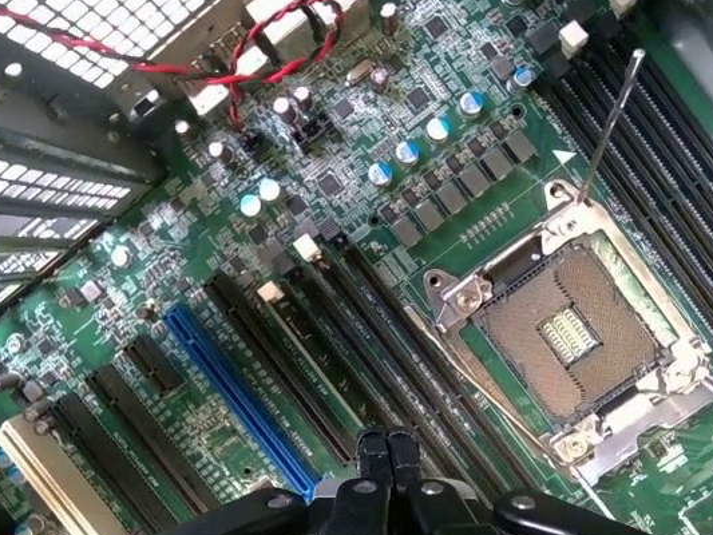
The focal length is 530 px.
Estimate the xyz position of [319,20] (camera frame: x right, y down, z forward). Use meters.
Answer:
(-0.013, -0.082, 0.179)

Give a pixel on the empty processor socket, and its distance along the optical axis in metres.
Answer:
(574, 333), 0.202 metres

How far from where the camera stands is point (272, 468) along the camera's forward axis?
21.0cm

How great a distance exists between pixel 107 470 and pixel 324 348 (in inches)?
3.99

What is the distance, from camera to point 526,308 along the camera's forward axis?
0.20 m

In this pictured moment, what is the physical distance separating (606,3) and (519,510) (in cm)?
18.2

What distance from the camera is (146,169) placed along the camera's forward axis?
19.5 centimetres

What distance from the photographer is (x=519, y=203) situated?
0.660 ft

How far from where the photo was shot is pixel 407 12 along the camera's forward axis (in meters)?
0.20

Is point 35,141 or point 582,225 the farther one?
point 582,225

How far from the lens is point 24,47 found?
132 millimetres

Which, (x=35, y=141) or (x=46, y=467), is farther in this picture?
(x=46, y=467)

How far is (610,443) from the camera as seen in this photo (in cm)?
19.4

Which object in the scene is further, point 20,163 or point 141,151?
point 141,151

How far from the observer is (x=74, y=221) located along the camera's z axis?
0.614ft

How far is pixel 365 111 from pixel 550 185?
0.244 feet

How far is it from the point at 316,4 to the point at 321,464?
0.17m

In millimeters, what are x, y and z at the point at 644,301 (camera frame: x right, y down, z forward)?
(109, 13, 201)
